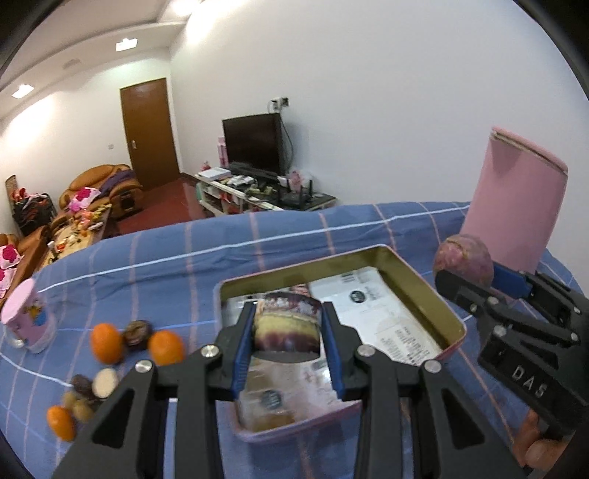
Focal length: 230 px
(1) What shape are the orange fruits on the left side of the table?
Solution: They are round, like balls.
(2) Of the two, the tin box at x=416, y=284 and the surface at x=361, y=237, which is closest to the camera?
Solution: tin box at x=416, y=284
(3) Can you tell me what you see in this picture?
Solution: A black gripper reaches over a table with a blue checked cloth, where an open container sits near some fruit and pink containers, with a living room behind.
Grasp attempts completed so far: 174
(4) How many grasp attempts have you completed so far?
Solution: 174 grasp attempts
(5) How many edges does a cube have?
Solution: A cube has twelve edges.
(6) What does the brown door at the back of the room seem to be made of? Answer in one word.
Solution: Wood
